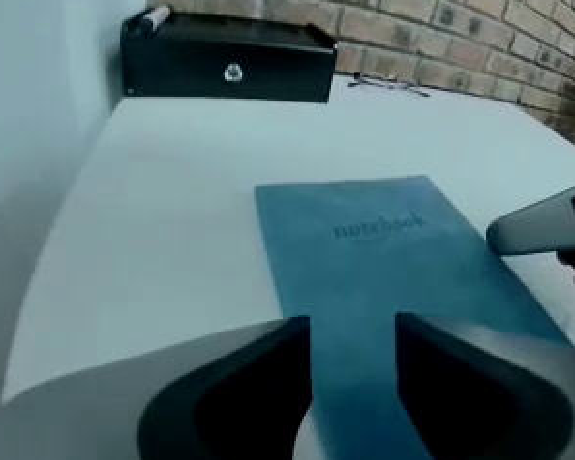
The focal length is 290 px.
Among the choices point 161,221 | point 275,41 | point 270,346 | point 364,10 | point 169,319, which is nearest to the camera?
point 270,346

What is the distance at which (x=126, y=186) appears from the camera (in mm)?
202

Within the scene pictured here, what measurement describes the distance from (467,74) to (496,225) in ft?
1.764

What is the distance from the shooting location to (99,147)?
0.229m

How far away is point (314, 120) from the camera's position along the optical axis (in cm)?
30.9

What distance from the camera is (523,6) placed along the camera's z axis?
0.381 meters

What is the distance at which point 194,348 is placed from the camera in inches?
3.56

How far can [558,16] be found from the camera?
395mm

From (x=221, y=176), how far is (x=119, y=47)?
234 millimetres

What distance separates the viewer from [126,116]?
0.267 metres

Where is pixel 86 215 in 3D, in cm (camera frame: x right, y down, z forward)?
(-13.0, -0.5, 17.9)

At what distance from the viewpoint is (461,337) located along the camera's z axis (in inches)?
3.14

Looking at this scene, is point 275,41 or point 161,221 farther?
point 275,41

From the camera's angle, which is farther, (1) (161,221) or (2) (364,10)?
(2) (364,10)

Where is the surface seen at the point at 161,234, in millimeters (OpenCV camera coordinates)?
(-76, 4, 179)

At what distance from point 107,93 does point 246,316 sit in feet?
0.955

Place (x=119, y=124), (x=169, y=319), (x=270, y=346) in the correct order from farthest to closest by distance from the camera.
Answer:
(x=119, y=124) → (x=169, y=319) → (x=270, y=346)

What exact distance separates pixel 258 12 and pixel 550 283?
19.16 inches

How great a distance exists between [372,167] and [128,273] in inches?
8.17

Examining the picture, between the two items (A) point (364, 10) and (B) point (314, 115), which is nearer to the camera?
(B) point (314, 115)

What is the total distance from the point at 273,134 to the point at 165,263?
0.548 feet

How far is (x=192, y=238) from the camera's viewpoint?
0.180m

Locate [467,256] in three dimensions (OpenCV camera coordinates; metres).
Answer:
(0.118, 0.021, 0.173)
